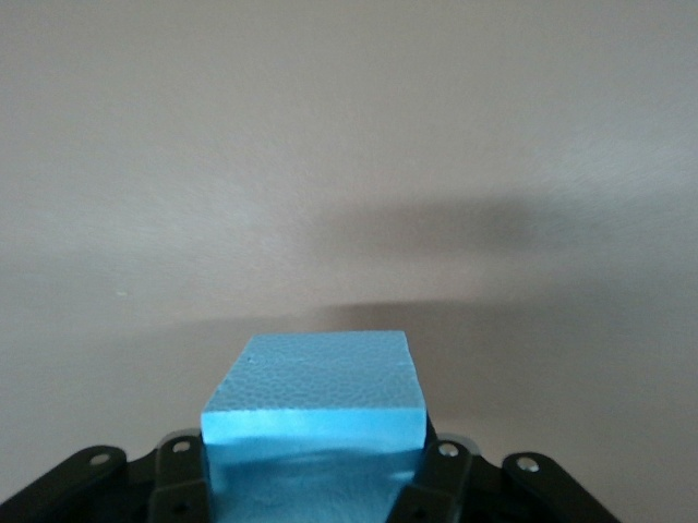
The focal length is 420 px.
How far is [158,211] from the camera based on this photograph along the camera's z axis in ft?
0.756

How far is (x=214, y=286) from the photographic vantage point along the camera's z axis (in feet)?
0.765

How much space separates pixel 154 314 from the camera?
23.5 centimetres

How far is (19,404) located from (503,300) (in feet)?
0.923

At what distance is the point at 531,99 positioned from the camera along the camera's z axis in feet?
0.727

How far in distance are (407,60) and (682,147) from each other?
15.3cm

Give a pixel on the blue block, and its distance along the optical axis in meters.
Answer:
[313, 384], 0.131 meters

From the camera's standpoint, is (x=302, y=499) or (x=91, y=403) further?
(x=91, y=403)

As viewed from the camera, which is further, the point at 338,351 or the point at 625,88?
the point at 625,88

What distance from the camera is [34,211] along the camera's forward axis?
23.2 cm

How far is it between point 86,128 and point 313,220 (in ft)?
0.437

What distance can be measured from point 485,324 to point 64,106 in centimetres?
25.8

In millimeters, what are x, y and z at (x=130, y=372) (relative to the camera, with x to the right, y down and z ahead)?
(-126, 60, 238)

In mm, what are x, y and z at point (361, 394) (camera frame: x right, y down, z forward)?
(3, 38, 125)

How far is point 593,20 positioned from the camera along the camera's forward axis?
217 mm

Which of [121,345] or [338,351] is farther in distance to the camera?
[121,345]

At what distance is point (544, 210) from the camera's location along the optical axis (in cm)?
22.6

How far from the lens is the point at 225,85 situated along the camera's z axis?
0.224m
